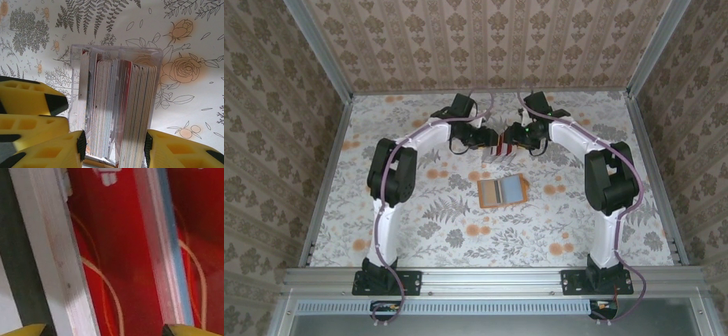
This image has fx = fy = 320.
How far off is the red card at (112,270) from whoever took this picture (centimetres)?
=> Roughly 11.6 cm.
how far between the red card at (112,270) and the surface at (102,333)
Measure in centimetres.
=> ~2.7 cm
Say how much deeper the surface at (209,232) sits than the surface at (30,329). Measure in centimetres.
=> Around 3.5 cm deeper.
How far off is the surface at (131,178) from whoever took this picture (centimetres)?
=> The depth is 10.3 cm.
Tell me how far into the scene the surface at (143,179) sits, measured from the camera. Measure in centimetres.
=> Maybe 10.5 cm.
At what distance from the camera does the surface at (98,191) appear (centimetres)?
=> 10.8 cm.
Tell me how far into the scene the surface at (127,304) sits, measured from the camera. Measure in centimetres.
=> About 11.8 cm from the camera.
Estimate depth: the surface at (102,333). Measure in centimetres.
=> Estimated at 12.6 cm.
